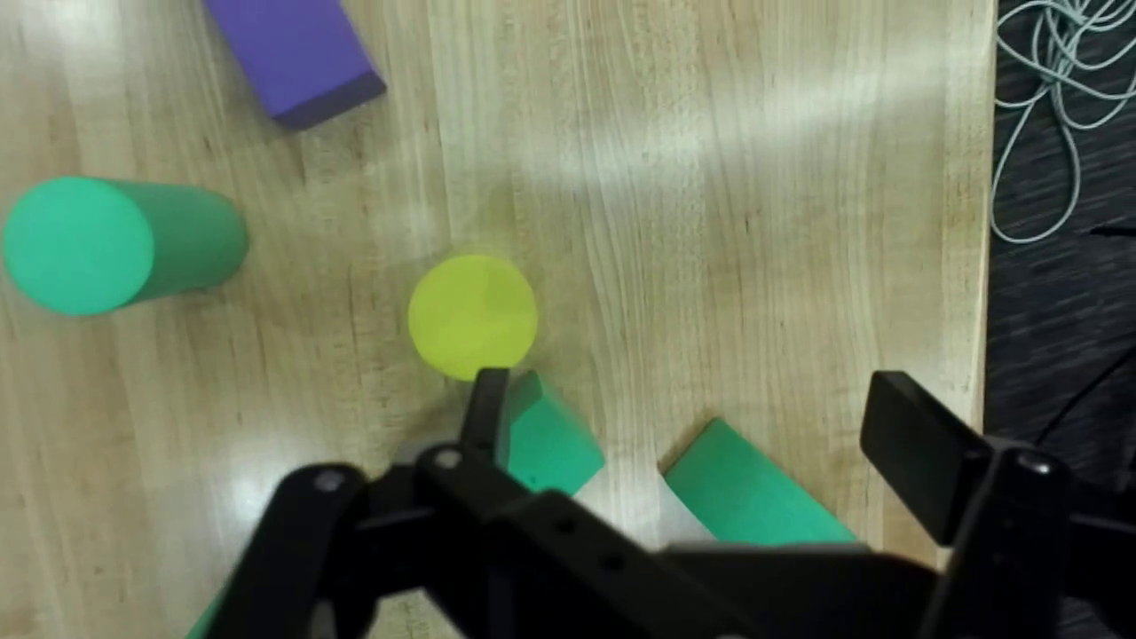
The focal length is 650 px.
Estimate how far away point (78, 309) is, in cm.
17.8
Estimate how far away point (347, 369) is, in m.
0.267
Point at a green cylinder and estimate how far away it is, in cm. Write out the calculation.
Location: (116, 242)
Edges: (124, 181), (124, 304)
Size in pixels = 304 − 181 = 123 px
Physical size ≈ 3.5 cm
Depth = focal length × physical size ÷ size in pixels = 650 × 3.5 ÷ 123 = 18.5 cm
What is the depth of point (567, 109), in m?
0.260
